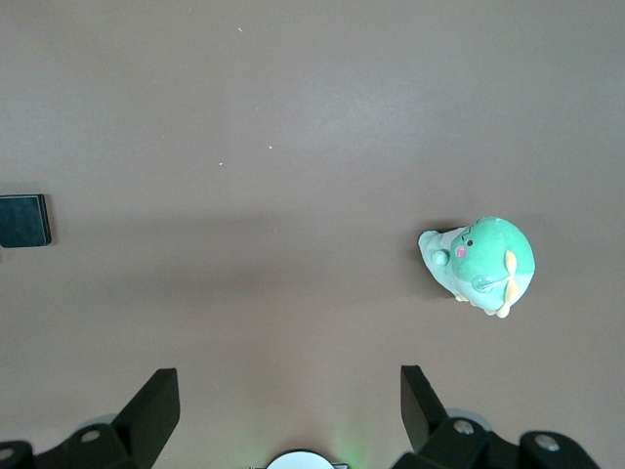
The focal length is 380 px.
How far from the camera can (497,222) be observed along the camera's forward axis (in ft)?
1.590

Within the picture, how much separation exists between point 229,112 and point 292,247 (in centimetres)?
23.7

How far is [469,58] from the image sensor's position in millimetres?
584

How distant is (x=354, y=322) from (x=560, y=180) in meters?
0.424

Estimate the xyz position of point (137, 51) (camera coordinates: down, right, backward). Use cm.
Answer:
(-27.8, -26.7, -56.3)

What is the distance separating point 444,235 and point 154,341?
20.56 inches

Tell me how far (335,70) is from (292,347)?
467 mm

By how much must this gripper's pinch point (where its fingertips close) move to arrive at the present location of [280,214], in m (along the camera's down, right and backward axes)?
(-0.095, -0.045, -0.460)

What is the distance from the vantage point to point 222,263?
2.087 feet

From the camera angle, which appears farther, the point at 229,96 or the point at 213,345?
the point at 213,345

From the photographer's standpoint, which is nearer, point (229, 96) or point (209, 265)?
point (229, 96)

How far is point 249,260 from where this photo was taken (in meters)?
0.637

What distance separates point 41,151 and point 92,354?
1.148 ft

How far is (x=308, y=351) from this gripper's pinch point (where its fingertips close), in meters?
0.532

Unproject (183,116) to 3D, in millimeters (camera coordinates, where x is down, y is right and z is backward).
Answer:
(-186, -205, -585)

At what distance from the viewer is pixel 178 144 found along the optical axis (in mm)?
594

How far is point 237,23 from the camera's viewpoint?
561 millimetres

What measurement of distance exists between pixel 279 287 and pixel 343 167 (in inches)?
9.00

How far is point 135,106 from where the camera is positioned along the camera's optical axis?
579 mm

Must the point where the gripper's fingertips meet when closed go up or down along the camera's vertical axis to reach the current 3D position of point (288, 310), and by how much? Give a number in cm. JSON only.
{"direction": "down", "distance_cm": 6.9}

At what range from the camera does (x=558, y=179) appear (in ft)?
2.063

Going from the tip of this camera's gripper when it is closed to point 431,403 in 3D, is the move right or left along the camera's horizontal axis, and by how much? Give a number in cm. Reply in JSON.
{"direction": "right", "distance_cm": 4.7}

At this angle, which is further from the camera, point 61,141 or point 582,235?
point 582,235

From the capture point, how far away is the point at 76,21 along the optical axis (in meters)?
0.552

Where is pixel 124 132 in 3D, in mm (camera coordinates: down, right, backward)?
(-162, -297, -586)
